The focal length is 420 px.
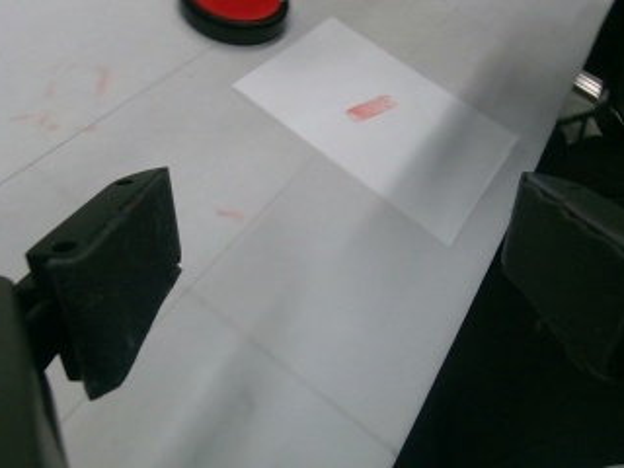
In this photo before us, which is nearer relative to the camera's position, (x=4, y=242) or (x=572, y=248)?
(x=572, y=248)

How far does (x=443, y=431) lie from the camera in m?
0.192

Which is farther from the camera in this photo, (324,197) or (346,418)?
(324,197)

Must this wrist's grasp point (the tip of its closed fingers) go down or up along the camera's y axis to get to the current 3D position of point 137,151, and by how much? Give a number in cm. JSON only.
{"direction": "up", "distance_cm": 3.6}

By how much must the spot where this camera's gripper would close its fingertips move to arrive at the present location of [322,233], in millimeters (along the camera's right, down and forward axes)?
(0, 4, 99)

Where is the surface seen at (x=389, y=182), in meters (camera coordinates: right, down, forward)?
(0.042, -0.028, 0.232)

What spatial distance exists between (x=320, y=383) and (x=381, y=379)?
0.027 metres

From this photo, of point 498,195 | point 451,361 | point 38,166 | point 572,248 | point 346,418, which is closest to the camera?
point 572,248

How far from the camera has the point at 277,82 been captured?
24.8 cm

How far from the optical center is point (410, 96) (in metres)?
0.270

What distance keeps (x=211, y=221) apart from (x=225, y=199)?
0.045 feet

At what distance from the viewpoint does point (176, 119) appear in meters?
0.219

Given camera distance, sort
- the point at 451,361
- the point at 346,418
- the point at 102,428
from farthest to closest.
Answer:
the point at 451,361
the point at 346,418
the point at 102,428

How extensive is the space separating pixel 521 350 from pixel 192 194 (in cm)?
18.1

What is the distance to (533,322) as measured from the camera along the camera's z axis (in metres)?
0.214

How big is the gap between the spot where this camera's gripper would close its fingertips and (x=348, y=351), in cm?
9.3

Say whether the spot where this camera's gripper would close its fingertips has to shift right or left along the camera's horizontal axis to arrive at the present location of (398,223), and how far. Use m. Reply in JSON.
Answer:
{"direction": "right", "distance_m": 0.040}

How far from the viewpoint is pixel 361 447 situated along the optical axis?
16.4 cm

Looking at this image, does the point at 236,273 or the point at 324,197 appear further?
the point at 324,197

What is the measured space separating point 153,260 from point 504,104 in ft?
0.900

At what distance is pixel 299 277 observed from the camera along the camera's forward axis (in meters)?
0.193

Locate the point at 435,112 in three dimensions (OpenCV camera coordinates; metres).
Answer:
(0.079, -0.077, 0.268)

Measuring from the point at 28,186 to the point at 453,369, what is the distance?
214 mm

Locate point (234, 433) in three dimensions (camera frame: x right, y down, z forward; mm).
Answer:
(-29, 74, 156)

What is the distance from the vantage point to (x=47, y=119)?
0.202 meters

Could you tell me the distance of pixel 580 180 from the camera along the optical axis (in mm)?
257

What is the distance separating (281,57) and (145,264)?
0.206 meters
